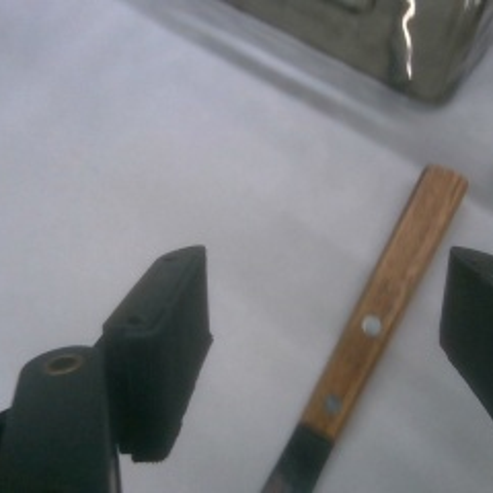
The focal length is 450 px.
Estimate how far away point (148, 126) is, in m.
0.190
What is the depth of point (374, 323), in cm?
14.0
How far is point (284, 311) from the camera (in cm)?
15.7
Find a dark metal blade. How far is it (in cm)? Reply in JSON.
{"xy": [385, 309], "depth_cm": 14.1}
